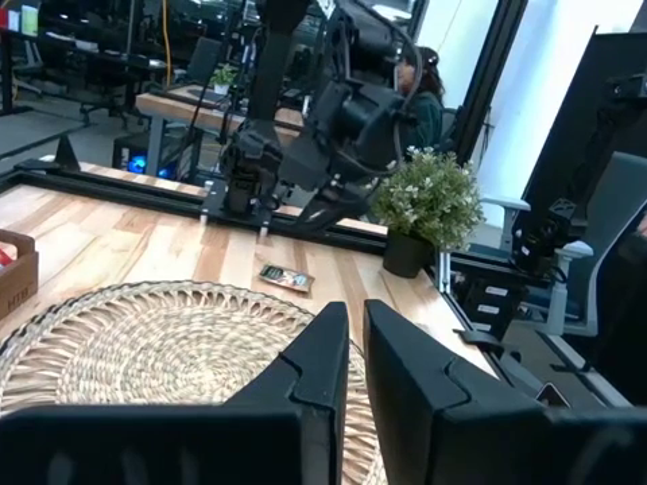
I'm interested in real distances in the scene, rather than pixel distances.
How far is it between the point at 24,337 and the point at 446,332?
1.685ft

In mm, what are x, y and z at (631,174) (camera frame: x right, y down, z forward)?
(1157, -256, 1644)

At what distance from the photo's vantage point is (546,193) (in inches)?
112.57

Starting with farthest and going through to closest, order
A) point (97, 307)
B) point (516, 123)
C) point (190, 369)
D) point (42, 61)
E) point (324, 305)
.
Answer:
point (42, 61) > point (516, 123) > point (324, 305) > point (97, 307) > point (190, 369)

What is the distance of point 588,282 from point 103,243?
1636 millimetres

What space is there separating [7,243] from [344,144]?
1.250 ft

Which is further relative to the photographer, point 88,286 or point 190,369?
point 88,286

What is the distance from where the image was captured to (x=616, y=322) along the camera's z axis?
93.04 inches

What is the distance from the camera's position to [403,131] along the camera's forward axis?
19.44 inches

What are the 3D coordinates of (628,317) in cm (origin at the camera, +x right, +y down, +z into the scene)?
(161.3, 39.6, 230.4)

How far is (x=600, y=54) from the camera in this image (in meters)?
2.747

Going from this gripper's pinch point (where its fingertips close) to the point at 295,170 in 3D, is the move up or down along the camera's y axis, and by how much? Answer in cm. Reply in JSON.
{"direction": "up", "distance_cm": 10.8}

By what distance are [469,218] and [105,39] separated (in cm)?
400.5

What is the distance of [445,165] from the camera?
692 millimetres

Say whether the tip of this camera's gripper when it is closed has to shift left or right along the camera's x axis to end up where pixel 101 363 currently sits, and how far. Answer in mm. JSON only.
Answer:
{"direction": "left", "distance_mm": 214}

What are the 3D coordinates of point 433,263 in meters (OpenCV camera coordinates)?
(0.200, 0.039, 0.803)

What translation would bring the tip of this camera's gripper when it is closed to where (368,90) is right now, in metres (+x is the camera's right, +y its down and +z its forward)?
(0.042, -0.190, 0.382)

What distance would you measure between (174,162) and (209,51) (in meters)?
1.283

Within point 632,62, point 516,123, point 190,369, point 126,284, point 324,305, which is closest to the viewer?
point 190,369

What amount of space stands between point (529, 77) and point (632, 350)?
2.260 meters

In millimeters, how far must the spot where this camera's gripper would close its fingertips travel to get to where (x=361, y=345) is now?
443

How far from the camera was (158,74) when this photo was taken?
3713 millimetres

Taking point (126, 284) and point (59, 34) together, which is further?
point (59, 34)

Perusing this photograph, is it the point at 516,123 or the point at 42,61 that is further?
the point at 42,61

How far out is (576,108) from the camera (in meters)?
2.818

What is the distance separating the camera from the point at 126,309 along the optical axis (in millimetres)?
484

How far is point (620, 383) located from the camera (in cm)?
227.0
